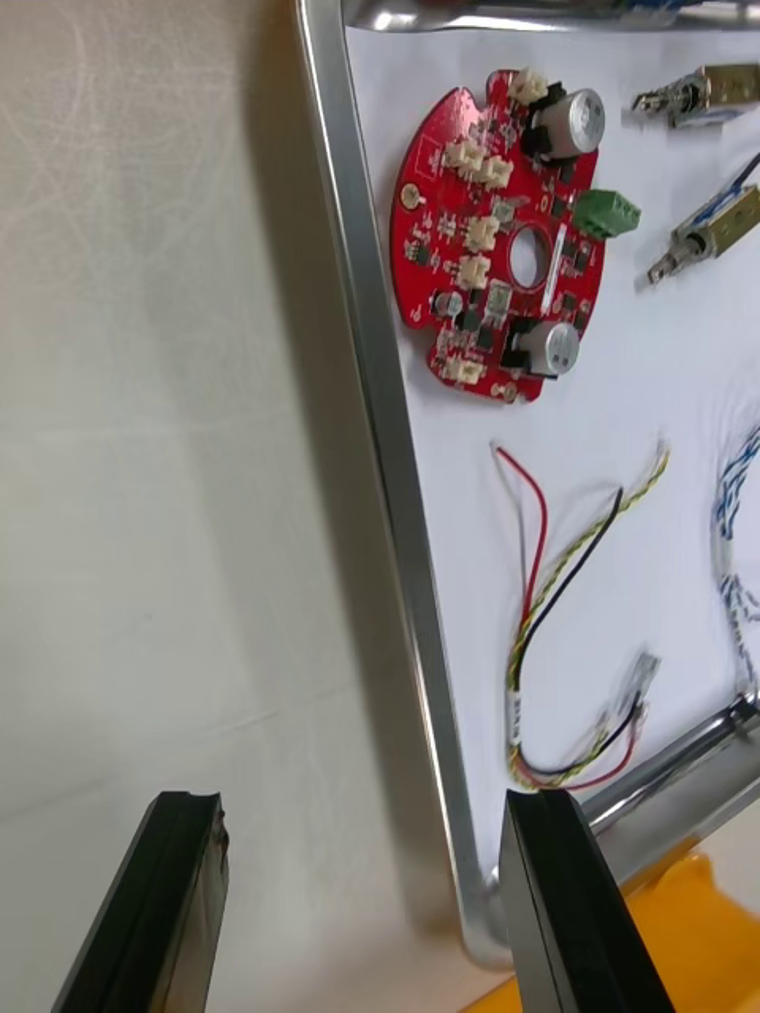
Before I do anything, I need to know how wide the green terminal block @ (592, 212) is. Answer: 1.4 centimeters
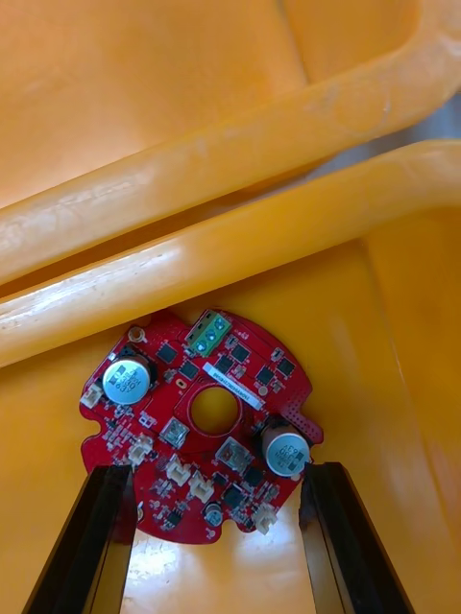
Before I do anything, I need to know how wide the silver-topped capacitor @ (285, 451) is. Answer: 1.6 centimeters
